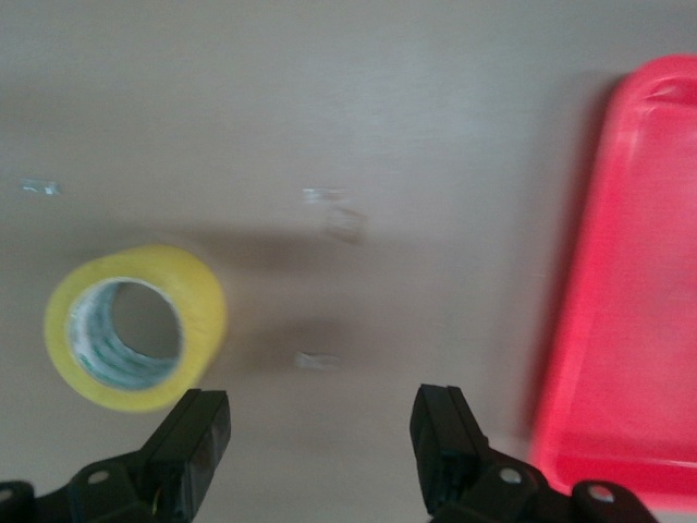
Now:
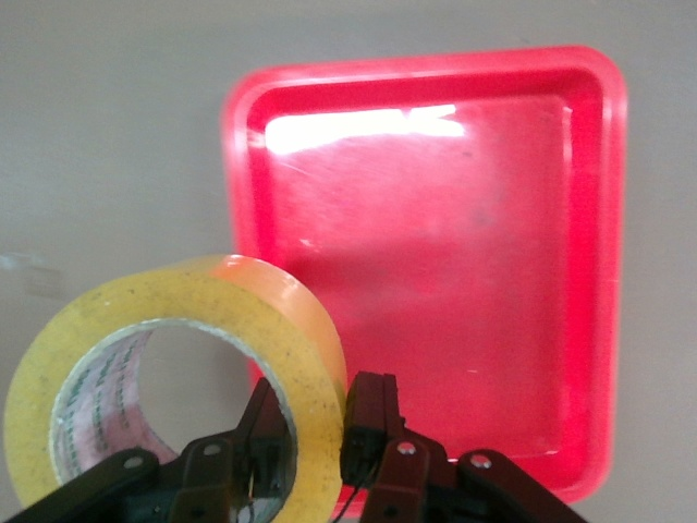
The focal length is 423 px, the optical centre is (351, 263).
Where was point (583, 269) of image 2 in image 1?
out of view
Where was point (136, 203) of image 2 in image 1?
[468, 163]
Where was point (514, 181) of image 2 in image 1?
out of view
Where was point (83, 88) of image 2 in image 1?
[452, 34]
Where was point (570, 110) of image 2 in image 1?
out of view
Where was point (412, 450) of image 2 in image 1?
on the gripper
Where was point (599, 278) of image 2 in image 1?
out of view
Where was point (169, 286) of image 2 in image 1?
moved
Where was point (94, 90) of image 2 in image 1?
[462, 38]
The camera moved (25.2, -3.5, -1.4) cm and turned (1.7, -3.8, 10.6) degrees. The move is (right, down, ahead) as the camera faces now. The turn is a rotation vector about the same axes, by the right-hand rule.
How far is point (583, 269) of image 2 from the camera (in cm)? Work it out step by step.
Match in image 1: out of view, so can't triangulate
Depth ≈ 30.5 cm
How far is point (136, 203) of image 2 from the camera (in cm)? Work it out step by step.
Match in image 1: (468, 163)
Lens distortion: small
Without the rotation = (468, 163) rotated by (-1.7, 3.8, -10.6) degrees = (478, 152)
Disparity in x = 478 - 136 = 342 px
Pixels from centre = 478 - 351 = 127 px
Depth = (focal length · move right - pixels from centre · move ahead) / disparity = (423 · 25.2 - 127 · (-1.4)) / 342 = (10659.6 - (-177.8)) / 342 = 10837.4 / 342 = 31.7 cm
